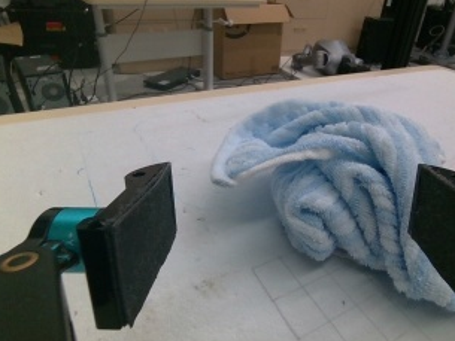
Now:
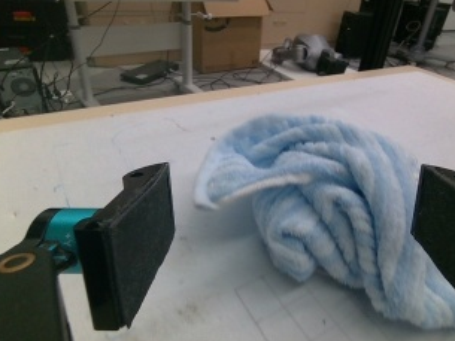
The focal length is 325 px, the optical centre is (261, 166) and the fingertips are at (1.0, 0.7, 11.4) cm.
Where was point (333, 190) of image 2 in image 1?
[354, 167]
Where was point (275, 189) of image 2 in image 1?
[294, 168]
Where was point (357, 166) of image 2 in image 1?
[378, 142]
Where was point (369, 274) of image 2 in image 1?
[391, 254]
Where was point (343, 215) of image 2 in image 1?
[364, 191]
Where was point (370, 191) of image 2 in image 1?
[392, 167]
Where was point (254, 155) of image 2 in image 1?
[273, 140]
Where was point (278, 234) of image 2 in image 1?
[296, 209]
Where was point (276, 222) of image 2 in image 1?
[295, 197]
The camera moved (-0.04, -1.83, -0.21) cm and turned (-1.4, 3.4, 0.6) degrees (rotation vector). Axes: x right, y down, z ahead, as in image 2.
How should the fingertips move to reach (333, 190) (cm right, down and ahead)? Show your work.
In image 1: (354, 167)
Lens distortion: small
With the camera's turn undone = (354, 167) rotated by (1.4, -3.4, -0.6) degrees = (333, 158)
Shift in y = 158 - 190 = -32 px
Pixels from centre = 158 - 166 = -8 px
Depth = (focal length * move down - pixels from centre * move ahead) / shift = (325 * (-1.83) - (-8) * (-0.21)) / (-32) = (-594.75 - 1.68) / (-32) = -596.43 / (-32) = 18.6 cm
Right of the camera = (x - centre x) * depth / focal length = (333 - 261) * 18.6 / 325 = 4.1 cm
Down from the camera = (y - centre y) * depth / focal length = (190 - 166) * 18.6 / 325 = 1.4 cm
Offset = (right, down, depth) - fingertips = (4.1, 1.4, 18.6) - (1.0, 0.7, 11.4) = (3.1, 0.7, 7.2) cm
Between the fingers? no
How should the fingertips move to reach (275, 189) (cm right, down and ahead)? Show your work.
In image 1: (294, 168)
Lens distortion: small
With the camera's turn undone = (294, 168) rotated by (1.4, -3.4, -0.6) degrees = (275, 160)
Shift in y = 160 - 189 = -29 px
Pixels from centre = 160 - 166 = -6 px
Depth = (focal length * move down - pixels from centre * move ahead) / shift = (325 * (-1.83) - (-6) * (-0.21)) / (-29) = (-594.75 - 1.26) / (-29) = -596.01 / (-29) = 20.6 cm
Right of the camera = (x - centre x) * depth / focal length = (275 - 261) * 20.6 / 325 = 0.9 cm
Down from the camera = (y - centre y) * depth / focal length = (189 - 166) * 20.6 / 325 = 1.5 cm
Offset = (right, down, depth) - fingertips = (0.9, 1.5, 20.6) - (1.0, 0.7, 11.4) = (-0.1, 0.8, 9.2) cm
Between the fingers? no
